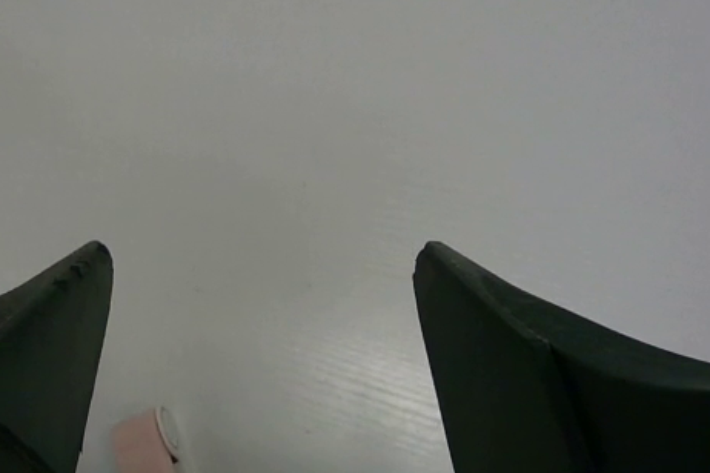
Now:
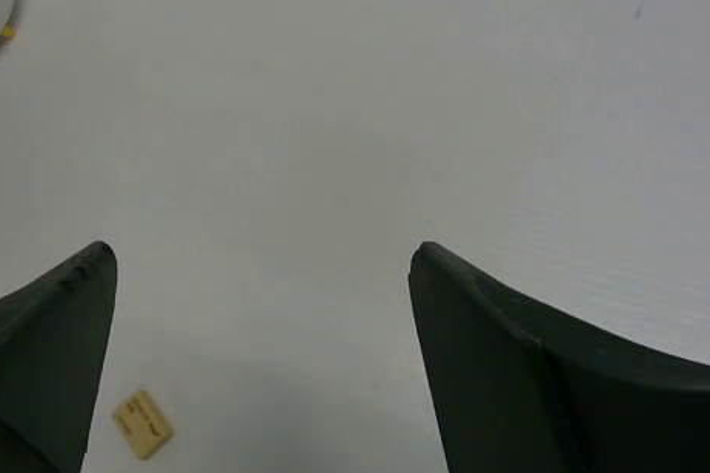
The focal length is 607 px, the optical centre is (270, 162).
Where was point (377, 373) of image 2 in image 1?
[311, 274]
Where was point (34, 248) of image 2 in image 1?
out of view
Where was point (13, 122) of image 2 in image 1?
out of view
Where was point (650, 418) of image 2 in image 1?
on the gripper
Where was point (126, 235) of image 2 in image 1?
[40, 158]
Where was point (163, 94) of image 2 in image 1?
[77, 18]
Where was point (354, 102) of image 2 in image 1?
[278, 25]
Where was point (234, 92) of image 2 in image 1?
[154, 16]
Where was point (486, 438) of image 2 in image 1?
on the gripper
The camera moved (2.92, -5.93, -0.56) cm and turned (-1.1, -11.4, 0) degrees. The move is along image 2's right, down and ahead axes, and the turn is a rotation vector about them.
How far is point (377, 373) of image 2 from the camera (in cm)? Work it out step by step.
Match in image 1: (311, 274)
Lens distortion: small
Without the rotation = (311, 274) rotated by (1.1, 11.4, 0) degrees = (435, 266)
Parallax in y = 266 − 373 = -107 px
Pixels from centre = 266 − 162 = 104 px
Depth = (focal length × move down − pixels from centre × move ahead) / parallax = (607 × (-5.93) − 104 × (-0.56)) / (-107) = (-3599.51 − (-58.24)) / (-107) = -3541.27 / (-107) = 33.1 cm
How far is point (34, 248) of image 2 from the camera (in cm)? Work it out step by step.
Match in image 1: out of view, so can't triangulate
Depth ≈ 42.2 cm
